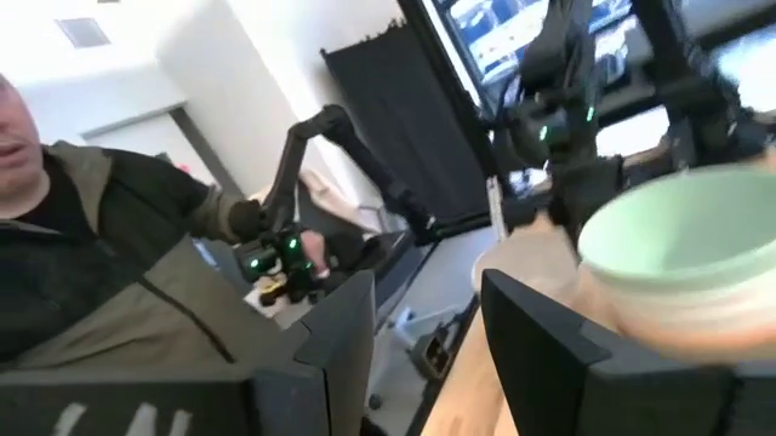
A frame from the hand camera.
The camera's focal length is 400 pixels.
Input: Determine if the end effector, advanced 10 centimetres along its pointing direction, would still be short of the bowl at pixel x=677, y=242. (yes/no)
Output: Yes
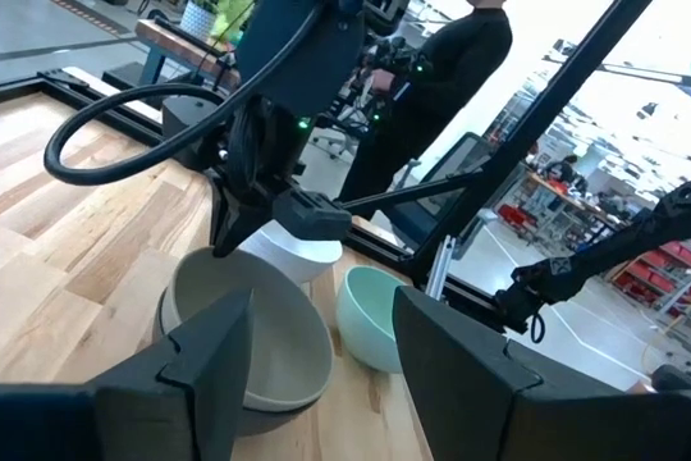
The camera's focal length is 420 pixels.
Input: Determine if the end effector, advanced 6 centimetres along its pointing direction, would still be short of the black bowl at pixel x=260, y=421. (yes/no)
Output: Yes
